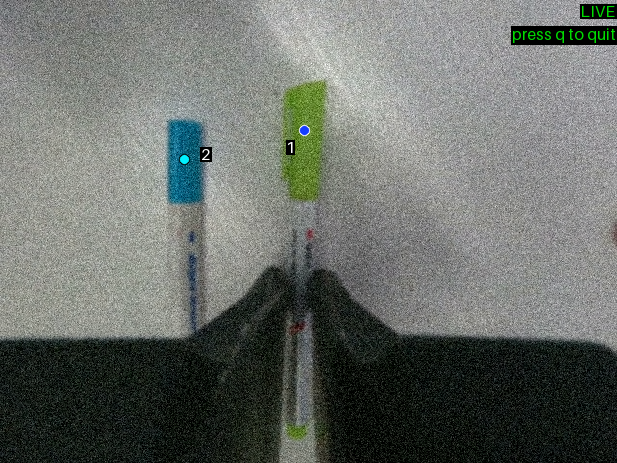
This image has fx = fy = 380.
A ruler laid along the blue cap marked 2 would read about 3.0 cm.
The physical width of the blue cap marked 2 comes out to 1.2 cm.
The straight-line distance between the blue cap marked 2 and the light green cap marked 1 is 4.6 cm.
